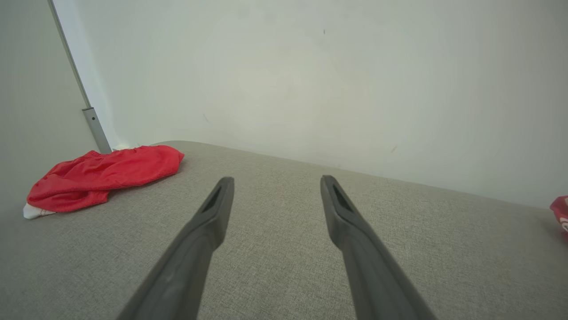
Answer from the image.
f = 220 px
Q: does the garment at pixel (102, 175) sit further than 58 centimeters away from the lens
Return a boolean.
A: False
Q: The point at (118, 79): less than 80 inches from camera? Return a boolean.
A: True
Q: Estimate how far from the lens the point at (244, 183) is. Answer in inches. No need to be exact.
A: Roughly 14 inches
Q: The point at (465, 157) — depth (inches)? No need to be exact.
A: Roughly 17 inches
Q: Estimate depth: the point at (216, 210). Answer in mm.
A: Roughly 87 millimeters
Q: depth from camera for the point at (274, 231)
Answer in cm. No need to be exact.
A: Roughly 26 centimeters
